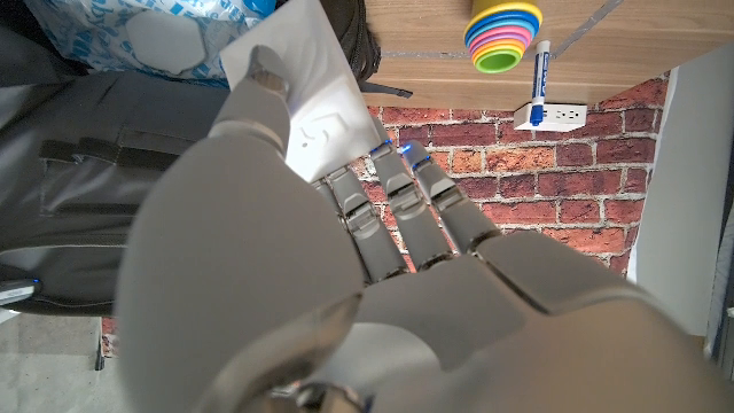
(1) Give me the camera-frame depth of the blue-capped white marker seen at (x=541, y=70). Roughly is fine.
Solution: approx. 41 cm
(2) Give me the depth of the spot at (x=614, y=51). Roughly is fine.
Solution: approx. 41 cm
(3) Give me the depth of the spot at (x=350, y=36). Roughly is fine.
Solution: approx. 24 cm
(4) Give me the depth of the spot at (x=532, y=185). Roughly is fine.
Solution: approx. 71 cm
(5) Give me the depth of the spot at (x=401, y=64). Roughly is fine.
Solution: approx. 51 cm
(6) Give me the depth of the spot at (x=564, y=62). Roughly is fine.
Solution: approx. 46 cm
